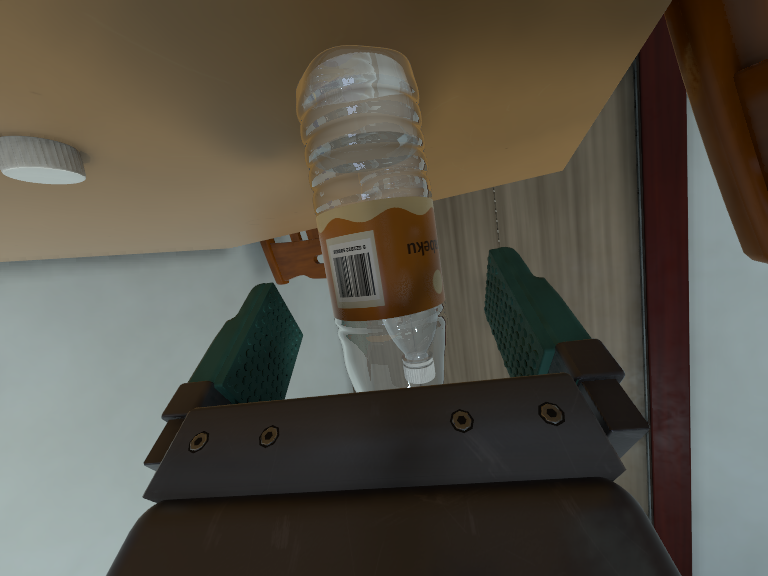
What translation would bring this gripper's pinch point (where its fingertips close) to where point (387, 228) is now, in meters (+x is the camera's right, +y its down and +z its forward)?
(0.002, -0.030, -0.013)

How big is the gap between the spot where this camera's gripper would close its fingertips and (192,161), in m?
0.189

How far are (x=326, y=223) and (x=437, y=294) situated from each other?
6.3 centimetres

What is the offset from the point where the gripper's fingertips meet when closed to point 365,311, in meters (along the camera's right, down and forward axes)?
(-0.008, 0.006, -0.007)

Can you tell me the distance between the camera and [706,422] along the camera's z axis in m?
0.814

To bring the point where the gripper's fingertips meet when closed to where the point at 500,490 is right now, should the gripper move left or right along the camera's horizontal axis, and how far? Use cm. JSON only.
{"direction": "right", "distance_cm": 2.0}

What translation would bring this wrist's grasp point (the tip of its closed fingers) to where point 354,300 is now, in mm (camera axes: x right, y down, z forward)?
(-13, 1, -5)

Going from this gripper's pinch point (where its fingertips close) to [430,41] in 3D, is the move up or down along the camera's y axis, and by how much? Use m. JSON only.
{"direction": "up", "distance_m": 0.114}

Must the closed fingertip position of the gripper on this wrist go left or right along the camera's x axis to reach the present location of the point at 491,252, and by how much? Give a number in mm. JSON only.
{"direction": "right", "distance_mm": 44}

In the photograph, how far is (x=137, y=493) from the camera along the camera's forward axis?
0.638 m

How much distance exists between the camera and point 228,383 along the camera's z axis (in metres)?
0.088

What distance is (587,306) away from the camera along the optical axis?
2.933 ft

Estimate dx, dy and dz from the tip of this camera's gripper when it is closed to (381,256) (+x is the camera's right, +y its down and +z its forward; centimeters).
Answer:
(-0.1, -1.8, -1.2)

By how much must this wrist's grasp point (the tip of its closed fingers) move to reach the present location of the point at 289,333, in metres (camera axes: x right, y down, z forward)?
(-0.046, 0.018, 0.002)

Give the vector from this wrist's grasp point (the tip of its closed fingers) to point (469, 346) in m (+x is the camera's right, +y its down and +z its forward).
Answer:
(0.342, 0.229, 0.963)

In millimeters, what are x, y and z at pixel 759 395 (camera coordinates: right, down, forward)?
(1033, 296, 754)

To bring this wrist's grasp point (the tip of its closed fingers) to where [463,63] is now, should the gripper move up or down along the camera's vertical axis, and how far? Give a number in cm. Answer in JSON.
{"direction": "up", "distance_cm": 11.9}

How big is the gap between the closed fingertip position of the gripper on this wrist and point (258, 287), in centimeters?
5.7

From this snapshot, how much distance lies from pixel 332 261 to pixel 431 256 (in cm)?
4.7

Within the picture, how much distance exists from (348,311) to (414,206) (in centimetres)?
5.7
